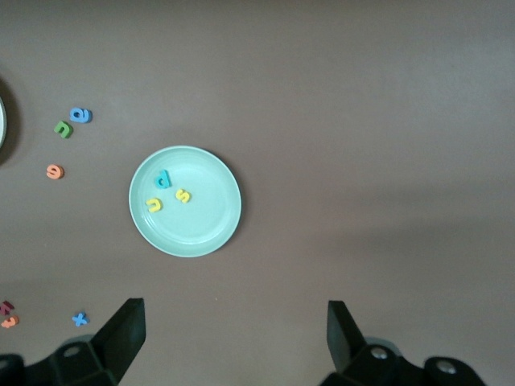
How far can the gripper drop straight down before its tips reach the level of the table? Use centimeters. about 40.1 centimetres
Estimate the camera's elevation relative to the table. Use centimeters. about 55.2 centimetres
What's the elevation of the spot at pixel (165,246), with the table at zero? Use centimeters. about 1.8 centimetres
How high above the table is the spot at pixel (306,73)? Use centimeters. about 0.0 centimetres
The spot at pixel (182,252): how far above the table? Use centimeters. about 2.0 centimetres
